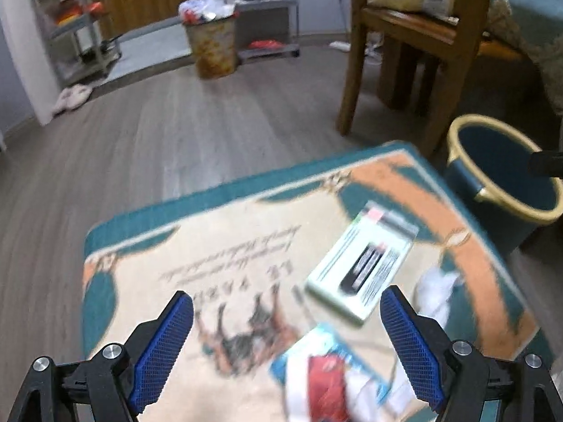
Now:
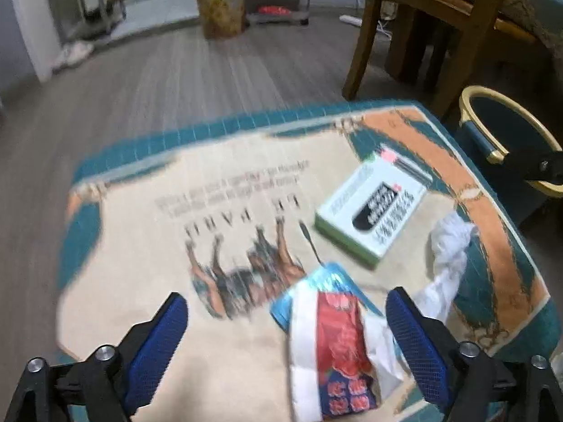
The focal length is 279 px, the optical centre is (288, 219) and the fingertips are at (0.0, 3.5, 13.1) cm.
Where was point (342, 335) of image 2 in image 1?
[330, 389]
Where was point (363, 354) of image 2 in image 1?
[348, 406]
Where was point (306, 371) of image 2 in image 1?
[301, 419]
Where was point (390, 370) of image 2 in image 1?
[371, 419]
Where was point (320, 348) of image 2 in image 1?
[312, 400]
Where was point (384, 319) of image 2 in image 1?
[365, 373]
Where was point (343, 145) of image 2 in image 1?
[331, 204]
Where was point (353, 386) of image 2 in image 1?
out of view
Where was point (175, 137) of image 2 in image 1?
[175, 208]
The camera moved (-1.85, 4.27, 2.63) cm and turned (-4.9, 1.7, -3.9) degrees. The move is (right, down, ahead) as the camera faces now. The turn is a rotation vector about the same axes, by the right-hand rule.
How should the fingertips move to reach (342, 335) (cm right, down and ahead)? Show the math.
In image 1: (330, 389)
Lens distortion: large, but it has little effect on this depth
Without the rotation = (330, 389) rotated by (4.9, -1.7, 3.9) degrees = (310, 359)
Disparity in x = 310 − 342 = -32 px
Pixels from centre = 310 − 288 = 22 px
Depth = (focal length × move right − pixels from centre × move ahead) / disparity = (279 × (-1.85) − 22 × 2.63) / (-32) = (-516.15 − 57.86) / (-32) = -574.01 / (-32) = 17.9 cm
Right of the camera ≈ 3.7 cm
Down from the camera ≈ 8.0 cm
From the fingertips = (right, down, depth) − fingertips = (3.7, 8.0, 17.9) − (0.0, 3.5, 13.1) = (3.7, 4.5, 4.8) cm
Between the fingers? no
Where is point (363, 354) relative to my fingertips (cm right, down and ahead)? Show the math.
In image 1: (348, 406)
Lens distortion: large, but it has little effect on this depth
Without the rotation = (348, 406) rotated by (4.9, -1.7, 3.9) degrees = (325, 375)
Disparity in x = 325 − 363 = -38 px
Pixels from centre = 325 − 288 = 37 px
Depth = (focal length × move right − pixels from centre × move ahead) / disparity = (279 × (-1.85) − 37 × 2.63) / (-38) = (-516.15 − 97.31) / (-38) = -613.46 / (-38) = 16.1 cm
Right of the camera ≈ 4.8 cm
Down from the camera ≈ 8.7 cm
From the fingertips = (right, down, depth) − fingertips = (4.8, 8.7, 16.1) − (0.0, 3.5, 13.1) = (4.8, 5.2, 3.0) cm
Between the fingers? no
